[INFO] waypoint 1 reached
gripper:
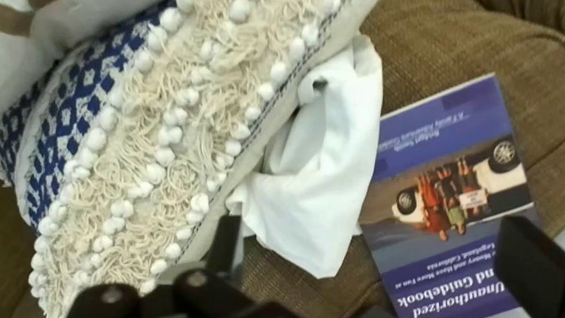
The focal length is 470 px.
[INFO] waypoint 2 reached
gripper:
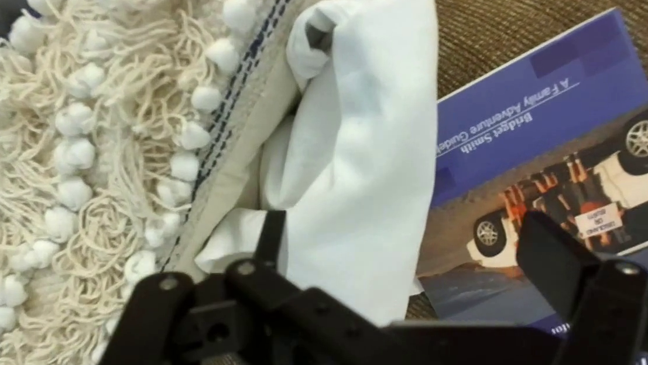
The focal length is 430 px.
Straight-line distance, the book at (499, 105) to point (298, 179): twelve centimetres.
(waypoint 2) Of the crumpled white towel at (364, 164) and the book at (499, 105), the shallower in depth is the crumpled white towel.
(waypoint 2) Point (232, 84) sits eighteen centimetres from the camera.
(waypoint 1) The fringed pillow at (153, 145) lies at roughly thirty-eight centimetres from the camera.
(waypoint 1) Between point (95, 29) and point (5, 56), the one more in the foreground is point (5, 56).
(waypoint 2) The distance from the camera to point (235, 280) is eleven centimetres.
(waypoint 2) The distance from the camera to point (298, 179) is twenty-three centimetres.
